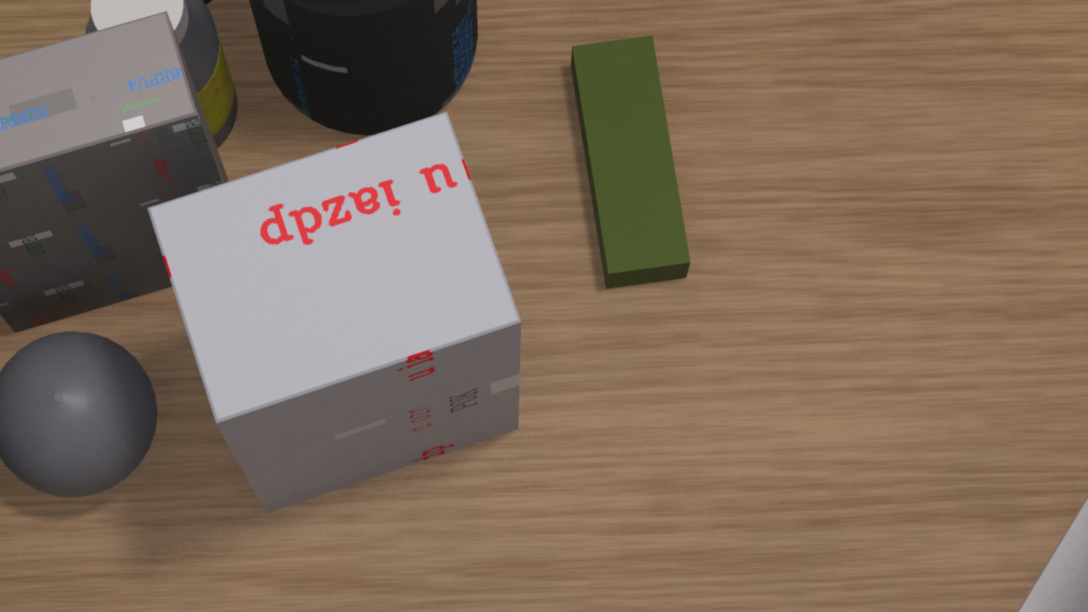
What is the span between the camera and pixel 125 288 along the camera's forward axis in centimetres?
87.3

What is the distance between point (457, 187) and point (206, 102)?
15.6cm

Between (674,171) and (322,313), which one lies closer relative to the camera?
(322,313)

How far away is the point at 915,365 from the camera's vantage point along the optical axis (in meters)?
0.886

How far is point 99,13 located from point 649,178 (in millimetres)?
202

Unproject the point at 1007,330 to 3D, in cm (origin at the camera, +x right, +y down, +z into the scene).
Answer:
(16.6, 0.9, 89.0)

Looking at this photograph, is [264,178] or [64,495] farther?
[64,495]

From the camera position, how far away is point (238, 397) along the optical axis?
71.7 centimetres

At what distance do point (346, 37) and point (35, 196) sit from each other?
115 millimetres

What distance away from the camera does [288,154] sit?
902 mm

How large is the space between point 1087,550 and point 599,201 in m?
0.209

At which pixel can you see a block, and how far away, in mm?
(629, 162), 880 mm

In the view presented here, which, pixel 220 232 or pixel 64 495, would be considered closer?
pixel 220 232

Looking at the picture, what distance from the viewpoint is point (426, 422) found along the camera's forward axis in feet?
2.668

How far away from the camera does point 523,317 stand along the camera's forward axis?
34.96 inches

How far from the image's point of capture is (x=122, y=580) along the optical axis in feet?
2.830

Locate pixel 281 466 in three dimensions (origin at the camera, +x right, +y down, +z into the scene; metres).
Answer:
(-0.085, 0.052, 0.803)

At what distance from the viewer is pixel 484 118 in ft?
2.973

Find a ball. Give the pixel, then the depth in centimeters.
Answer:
(75,414), 82.0 centimeters
